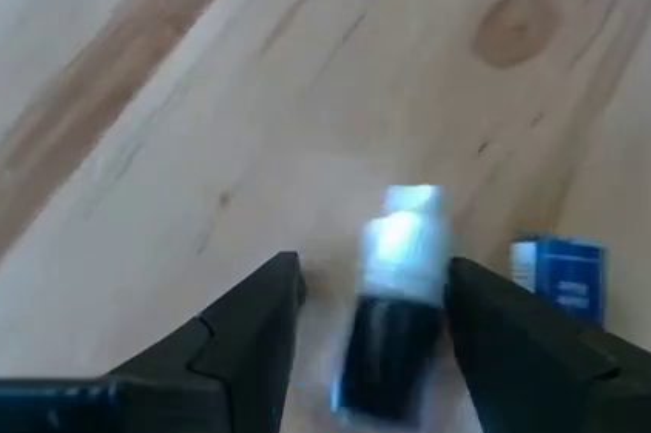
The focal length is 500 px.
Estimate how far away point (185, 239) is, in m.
0.111
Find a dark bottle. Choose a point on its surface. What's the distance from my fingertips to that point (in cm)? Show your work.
Where the fingertips would meet: at (379, 281), depth ≈ 11.0 cm
Dark bottle: at (391, 330), depth ≈ 10.0 cm
Forward = object depth - fingertip depth = 10.0 - 11.0 = -1.0 cm
Right of the fingertips ≈ 0.1 cm
Down from the fingertips ≈ 0.8 cm
Total distance = √(forward² + right² + down²) = √((-1.0)² + 0.1² + 0.8²) = 1.3 cm
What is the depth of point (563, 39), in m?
0.133
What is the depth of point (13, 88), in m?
0.112
